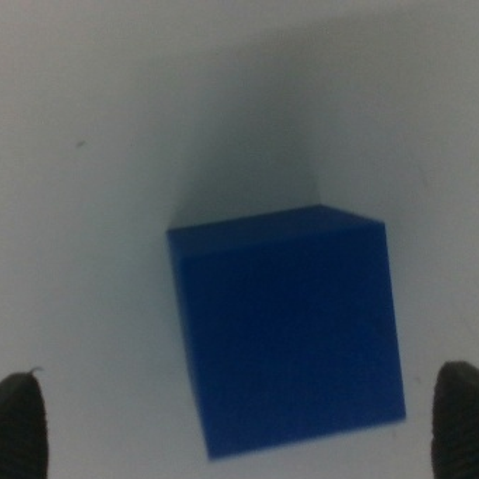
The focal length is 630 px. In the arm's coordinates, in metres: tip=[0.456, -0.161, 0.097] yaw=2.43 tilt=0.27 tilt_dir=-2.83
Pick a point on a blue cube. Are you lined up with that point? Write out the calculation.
Blue cube: pixel (287, 330)
Going straight down, the gripper lands at: (220, 360)
Gap right in the picture ≈ 0.016 m
Gap up in the picture ≈ 0.006 m
Picture right, in the arm's axes = (cos(yaw), sin(yaw)) = (cos(2.43), sin(2.43)) = (-0.757, 0.653)
Picture up, in the arm's axes = (-sin(yaw), cos(yaw)) = (-0.653, -0.757)
Move = gap right × picture right + gap up × picture up = 0.016 × (-0.757, 0.653) + 0.006 × (-0.653, -0.757) = (-0.016, 0.006) m
Target = tip + move = (0.456, -0.161) + (-0.016, 0.006) = (0.440, -0.155) m
Distance to move = √((-0.016)² + 0.006²) = 0.017 m
Lined up (within 0.02 m)? 0.017 < 0.02, so yes
